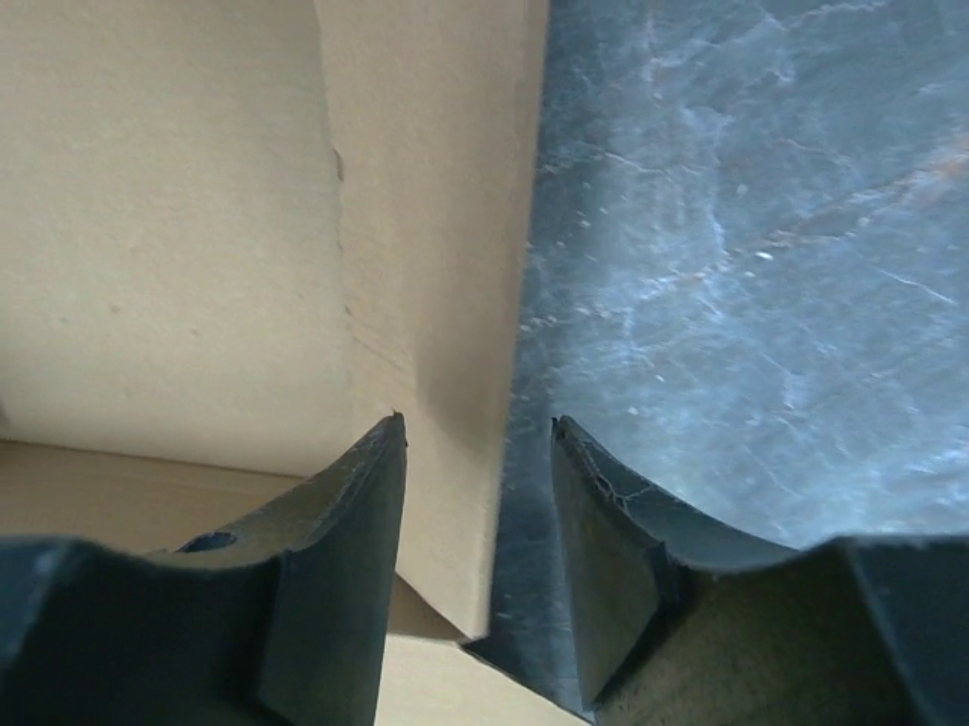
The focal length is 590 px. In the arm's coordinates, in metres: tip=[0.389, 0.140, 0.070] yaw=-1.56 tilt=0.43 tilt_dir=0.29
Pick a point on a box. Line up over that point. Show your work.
Box: pixel (264, 230)
Going straight down, the gripper lands at: (499, 338)
Error right in the image ≈ -0.076 m
Error up in the image ≈ 0.035 m
Image right, in the arm's axes = (cos(yaw), sin(yaw)) = (cos(-1.56), sin(-1.56)) = (0.011, -1.000)
Image up, in the arm's axes = (-sin(yaw), cos(yaw)) = (1.000, 0.011)
Move = error right × image right + error up × image up = -0.076 × (0.011, -1.000) + 0.035 × (1.000, 0.011) = (0.034, 0.076) m
New position = tip + move = (0.389, 0.140) + (0.034, 0.076) = (0.423, 0.216) m
Distance to move = √(0.034² + 0.076²) = 0.083 m
Lined up to begin with (within 0.02 m)? 0.083 ≥ 0.02, so no
